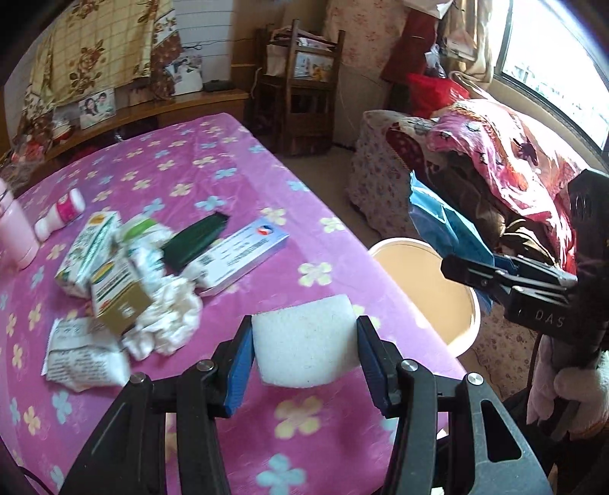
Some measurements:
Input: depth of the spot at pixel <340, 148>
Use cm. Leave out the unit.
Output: 157.6
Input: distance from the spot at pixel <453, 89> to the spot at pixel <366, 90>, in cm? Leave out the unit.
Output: 77.1
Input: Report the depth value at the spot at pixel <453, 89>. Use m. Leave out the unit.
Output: 0.633
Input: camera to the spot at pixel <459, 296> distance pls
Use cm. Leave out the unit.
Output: 41.4
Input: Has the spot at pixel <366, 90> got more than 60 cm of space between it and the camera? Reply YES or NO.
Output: YES.
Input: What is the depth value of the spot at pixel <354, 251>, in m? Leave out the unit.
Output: 0.292
